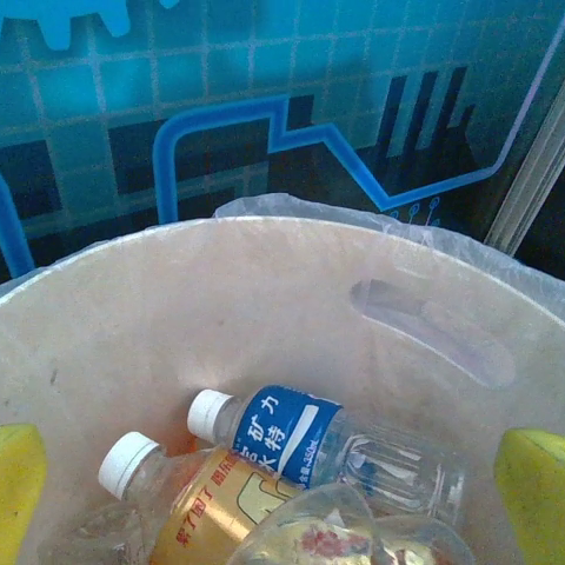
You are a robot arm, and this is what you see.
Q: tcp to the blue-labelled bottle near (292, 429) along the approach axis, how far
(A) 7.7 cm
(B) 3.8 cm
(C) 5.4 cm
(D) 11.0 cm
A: D
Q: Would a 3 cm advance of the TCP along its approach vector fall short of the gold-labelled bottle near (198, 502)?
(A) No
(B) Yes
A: B
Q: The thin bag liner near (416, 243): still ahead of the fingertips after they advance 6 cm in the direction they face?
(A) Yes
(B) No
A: A
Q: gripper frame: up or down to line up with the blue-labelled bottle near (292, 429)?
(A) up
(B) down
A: B
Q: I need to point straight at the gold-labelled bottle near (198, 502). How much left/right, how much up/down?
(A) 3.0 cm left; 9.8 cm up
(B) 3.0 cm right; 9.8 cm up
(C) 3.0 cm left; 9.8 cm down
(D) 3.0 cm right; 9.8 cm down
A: C
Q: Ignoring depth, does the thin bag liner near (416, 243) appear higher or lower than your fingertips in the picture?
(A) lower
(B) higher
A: B
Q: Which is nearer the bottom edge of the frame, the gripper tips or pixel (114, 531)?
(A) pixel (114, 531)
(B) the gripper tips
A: A
